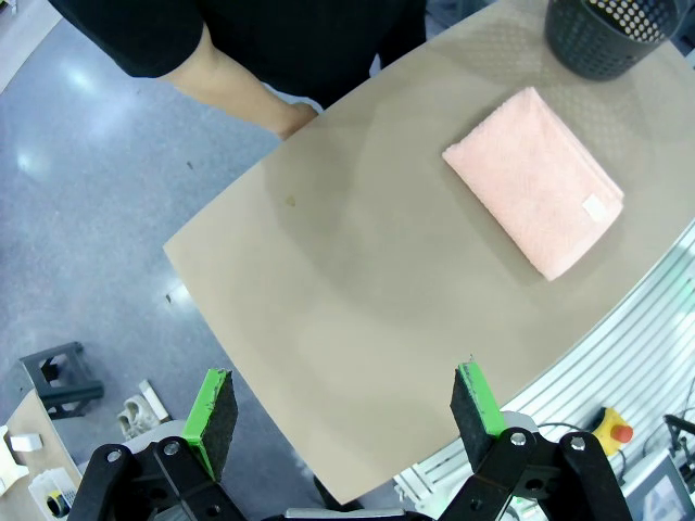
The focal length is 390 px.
Quick one: depth of the table at (x=326, y=327)? Reply in plain English.
=> The camera's distance to the table at (x=326, y=327) comes out to 65.7 centimeters.
As seen in the photo, which lies farther from the camera: the small white tag at (x=595, y=207) or the surface at (x=325, y=470)? Reply in plain English.
=> Between the small white tag at (x=595, y=207) and the surface at (x=325, y=470), the object deeper in the scene is the surface at (x=325, y=470).
the depth at the surface at (x=29, y=155)? Reply in plain English.
=> The surface at (x=29, y=155) sits 190.6 centimeters from the camera.
How far away from the viewer does the surface at (x=66, y=259) sit? Reply in plain English.
=> The range from the camera to the surface at (x=66, y=259) is 178.2 centimeters.
depth of the surface at (x=77, y=392)
Reply in plain English.
=> The depth of the surface at (x=77, y=392) is 152.7 centimeters.
